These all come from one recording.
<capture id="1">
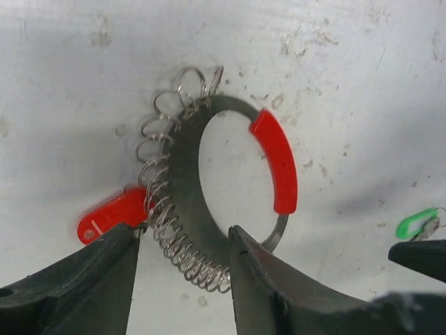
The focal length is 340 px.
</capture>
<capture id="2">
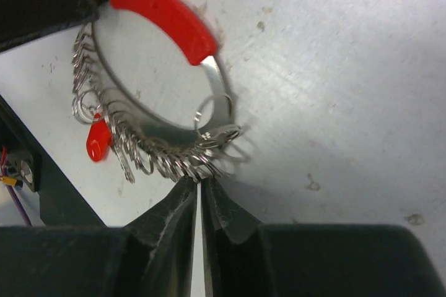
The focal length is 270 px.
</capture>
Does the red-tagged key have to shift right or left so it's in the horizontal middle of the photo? Right.
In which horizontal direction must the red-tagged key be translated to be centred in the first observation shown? Right.
